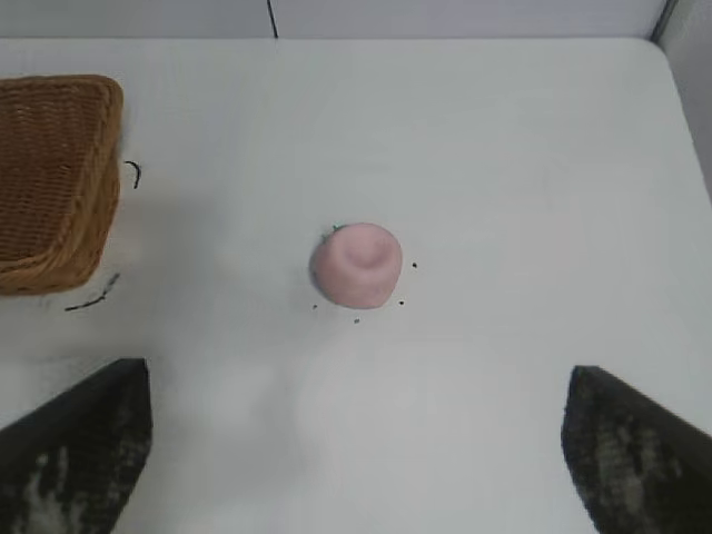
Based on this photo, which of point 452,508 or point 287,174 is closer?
point 452,508

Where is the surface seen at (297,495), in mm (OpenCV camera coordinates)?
(-39, 152, 361)

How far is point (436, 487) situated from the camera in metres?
0.360

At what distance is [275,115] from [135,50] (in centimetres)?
18.7

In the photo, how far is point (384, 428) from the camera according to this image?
381 mm

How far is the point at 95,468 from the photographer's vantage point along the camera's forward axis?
9.8 cm

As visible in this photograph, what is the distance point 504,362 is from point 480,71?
31.0 cm

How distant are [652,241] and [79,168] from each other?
48.2 cm

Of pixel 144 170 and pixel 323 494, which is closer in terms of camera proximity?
pixel 323 494

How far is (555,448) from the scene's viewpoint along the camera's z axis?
37.1 cm

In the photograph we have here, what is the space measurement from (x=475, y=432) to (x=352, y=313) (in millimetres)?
121

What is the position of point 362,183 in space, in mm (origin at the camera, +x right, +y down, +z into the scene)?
(2, -63, 499)

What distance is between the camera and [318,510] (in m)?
0.356

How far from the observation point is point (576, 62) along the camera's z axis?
22.62 inches

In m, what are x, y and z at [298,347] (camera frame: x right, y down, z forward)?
(-0.044, 0.068, 0.415)

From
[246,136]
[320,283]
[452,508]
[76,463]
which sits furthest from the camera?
[246,136]

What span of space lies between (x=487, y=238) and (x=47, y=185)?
37.8cm

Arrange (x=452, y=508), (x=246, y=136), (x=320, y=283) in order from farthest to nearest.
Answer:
1. (x=246, y=136)
2. (x=320, y=283)
3. (x=452, y=508)

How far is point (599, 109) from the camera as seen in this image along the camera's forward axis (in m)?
0.538

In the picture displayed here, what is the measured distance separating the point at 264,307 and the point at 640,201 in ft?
1.049

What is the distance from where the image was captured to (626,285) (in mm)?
434

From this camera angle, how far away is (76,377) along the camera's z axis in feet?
1.342

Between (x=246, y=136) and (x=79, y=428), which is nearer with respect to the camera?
(x=79, y=428)
